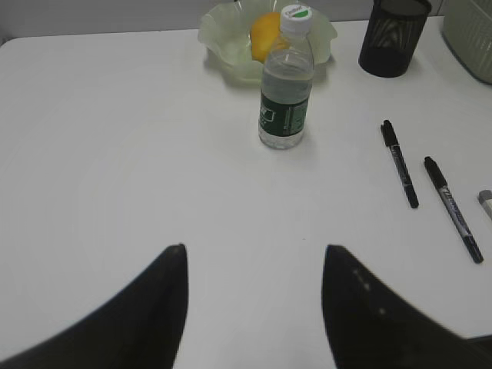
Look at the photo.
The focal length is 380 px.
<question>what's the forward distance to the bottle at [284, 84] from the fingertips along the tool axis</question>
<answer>12.8 inches.</answer>
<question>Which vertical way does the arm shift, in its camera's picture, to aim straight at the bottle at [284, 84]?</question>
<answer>Up.</answer>
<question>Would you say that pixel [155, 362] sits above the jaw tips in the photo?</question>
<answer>No.</answer>
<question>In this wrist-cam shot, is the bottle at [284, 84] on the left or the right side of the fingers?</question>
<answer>Right.</answer>
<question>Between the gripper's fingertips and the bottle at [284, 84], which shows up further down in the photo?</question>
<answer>The gripper's fingertips.</answer>
